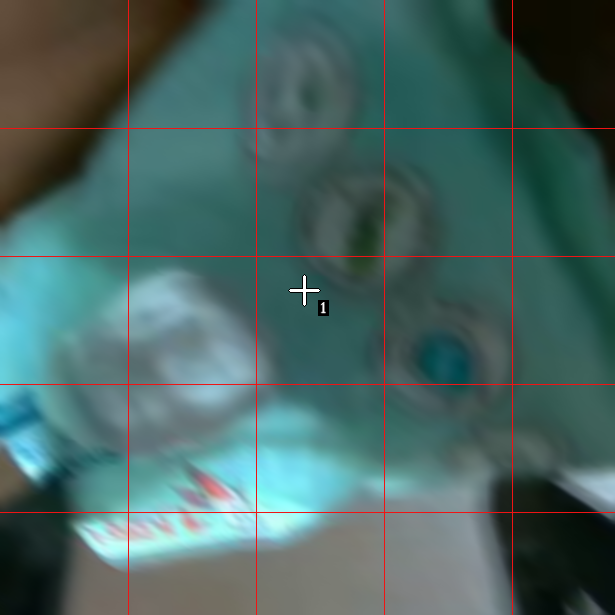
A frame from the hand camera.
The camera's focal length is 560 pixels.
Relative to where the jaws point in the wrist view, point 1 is four centimetres up.
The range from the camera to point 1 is eight centimetres.
